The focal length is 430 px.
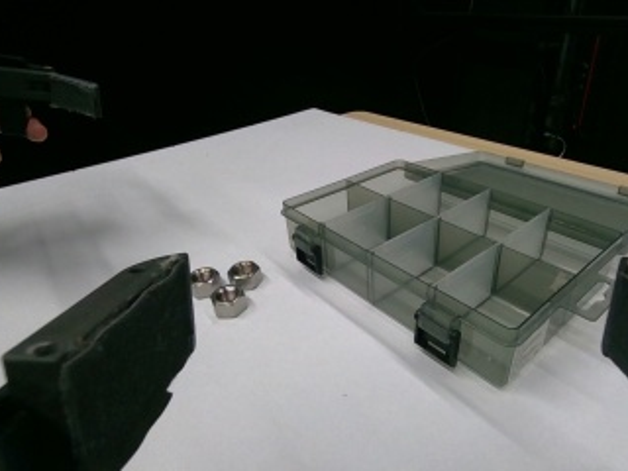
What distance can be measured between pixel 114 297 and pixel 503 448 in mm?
181

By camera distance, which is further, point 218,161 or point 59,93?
point 218,161

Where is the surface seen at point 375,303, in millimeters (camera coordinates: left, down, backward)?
(-40, 43, -272)

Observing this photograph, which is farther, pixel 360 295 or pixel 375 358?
pixel 360 295

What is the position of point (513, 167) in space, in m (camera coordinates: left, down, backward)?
(-0.204, -0.069, -0.417)

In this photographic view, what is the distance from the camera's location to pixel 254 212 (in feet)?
1.34

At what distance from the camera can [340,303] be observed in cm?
28.1

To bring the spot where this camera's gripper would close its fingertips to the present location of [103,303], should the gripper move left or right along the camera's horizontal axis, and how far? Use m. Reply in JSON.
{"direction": "left", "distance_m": 0.053}

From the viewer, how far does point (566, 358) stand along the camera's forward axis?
217 mm

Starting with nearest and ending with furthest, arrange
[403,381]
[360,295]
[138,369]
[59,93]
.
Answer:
[138,369] → [403,381] → [360,295] → [59,93]

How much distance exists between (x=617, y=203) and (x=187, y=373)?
347mm

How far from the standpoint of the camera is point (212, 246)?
365 millimetres

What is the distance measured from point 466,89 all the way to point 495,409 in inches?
53.84

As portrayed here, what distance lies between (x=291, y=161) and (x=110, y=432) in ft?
1.51

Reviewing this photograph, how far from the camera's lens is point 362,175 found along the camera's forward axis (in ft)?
1.17

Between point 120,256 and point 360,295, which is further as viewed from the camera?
point 120,256

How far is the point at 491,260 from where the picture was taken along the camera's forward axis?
0.806 feet

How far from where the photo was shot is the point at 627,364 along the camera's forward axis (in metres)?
0.08

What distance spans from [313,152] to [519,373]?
383 mm

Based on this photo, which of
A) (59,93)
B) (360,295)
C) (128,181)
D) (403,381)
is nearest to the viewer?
(403,381)

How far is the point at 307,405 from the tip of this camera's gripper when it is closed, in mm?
134

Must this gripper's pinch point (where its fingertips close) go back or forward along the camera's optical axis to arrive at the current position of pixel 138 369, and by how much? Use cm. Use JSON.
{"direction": "back", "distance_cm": 3.9}

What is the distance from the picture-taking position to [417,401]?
0.21 metres

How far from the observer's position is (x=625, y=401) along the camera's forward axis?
191 mm

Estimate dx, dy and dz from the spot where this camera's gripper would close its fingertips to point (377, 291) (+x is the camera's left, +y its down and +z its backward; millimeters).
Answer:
(-21, 26, -152)

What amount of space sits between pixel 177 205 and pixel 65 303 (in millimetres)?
152

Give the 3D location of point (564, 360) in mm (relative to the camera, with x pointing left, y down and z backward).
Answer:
(-135, 67, -216)
